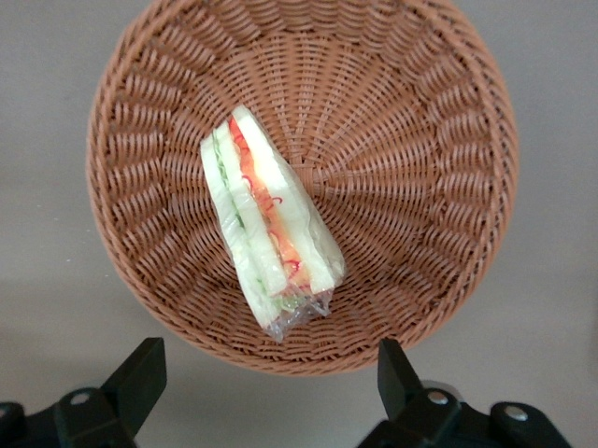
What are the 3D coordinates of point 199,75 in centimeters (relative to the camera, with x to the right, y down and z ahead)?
(-7.7, -11.7, 27.3)

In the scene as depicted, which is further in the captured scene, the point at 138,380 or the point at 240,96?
the point at 240,96

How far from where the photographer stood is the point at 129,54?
0.228 metres

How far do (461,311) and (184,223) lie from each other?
0.837ft

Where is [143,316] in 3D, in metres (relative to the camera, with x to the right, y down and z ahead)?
(-0.148, 0.082, 0.337)

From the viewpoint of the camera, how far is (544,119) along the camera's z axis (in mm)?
281

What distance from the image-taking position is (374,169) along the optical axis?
28.1cm

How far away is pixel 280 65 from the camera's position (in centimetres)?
26.6

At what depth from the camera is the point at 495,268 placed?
1.031 feet

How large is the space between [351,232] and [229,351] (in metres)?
0.136

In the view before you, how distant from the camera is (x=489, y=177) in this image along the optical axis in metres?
0.245

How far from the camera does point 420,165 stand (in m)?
0.281

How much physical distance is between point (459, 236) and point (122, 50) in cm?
26.2

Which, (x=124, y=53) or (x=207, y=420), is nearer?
(x=124, y=53)

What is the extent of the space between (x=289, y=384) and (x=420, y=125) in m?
0.263

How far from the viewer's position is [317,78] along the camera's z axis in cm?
26.7

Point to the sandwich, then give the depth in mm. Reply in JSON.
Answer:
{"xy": [270, 241], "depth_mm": 203}

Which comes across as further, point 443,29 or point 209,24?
point 209,24
